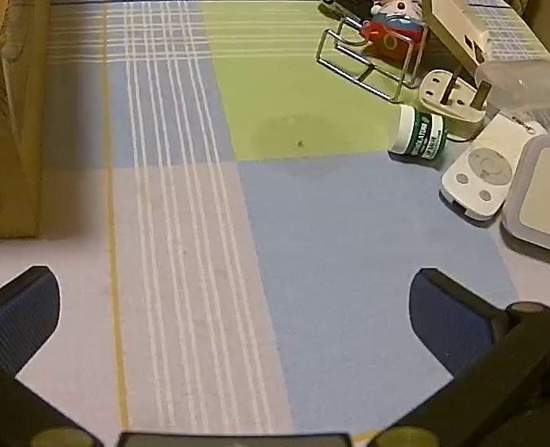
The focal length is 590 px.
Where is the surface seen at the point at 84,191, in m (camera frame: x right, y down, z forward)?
(-0.107, -0.016, 0.322)

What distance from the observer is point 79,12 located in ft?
1.362

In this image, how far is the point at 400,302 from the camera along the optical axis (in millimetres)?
316

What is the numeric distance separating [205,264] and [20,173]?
0.351 ft

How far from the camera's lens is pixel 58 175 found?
325 mm

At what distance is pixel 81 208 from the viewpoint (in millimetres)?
316

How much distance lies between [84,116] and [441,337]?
293 mm

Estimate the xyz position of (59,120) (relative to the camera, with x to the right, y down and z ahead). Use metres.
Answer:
(-0.135, -0.062, 0.349)

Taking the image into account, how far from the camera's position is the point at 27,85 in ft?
0.883

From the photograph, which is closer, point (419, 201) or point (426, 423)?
point (426, 423)

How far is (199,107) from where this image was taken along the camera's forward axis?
14.82 inches

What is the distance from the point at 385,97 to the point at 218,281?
193 mm

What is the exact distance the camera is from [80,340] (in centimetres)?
27.1

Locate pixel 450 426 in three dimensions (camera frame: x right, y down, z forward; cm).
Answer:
(2.2, 2.6, 6.9)

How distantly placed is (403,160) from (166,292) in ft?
0.583

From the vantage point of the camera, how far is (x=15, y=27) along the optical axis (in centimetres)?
22.8

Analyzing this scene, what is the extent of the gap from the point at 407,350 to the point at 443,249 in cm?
7.3

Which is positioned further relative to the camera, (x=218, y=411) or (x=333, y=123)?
(x=333, y=123)

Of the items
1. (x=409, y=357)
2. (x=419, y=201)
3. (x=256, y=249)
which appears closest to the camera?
(x=409, y=357)

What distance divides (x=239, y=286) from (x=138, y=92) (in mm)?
154

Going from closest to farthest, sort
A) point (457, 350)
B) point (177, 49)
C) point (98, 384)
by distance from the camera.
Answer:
point (457, 350)
point (98, 384)
point (177, 49)

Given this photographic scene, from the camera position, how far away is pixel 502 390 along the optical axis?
7.5 centimetres
